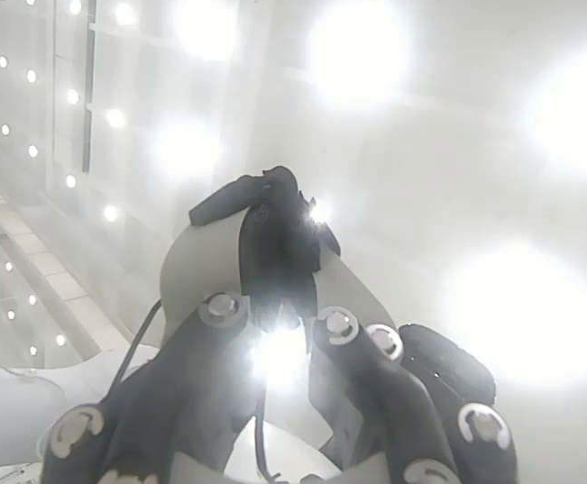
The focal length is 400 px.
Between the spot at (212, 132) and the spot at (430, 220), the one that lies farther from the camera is the spot at (212, 132).
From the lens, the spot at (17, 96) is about 8.0m away.
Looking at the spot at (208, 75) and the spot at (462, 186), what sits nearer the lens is the spot at (462, 186).
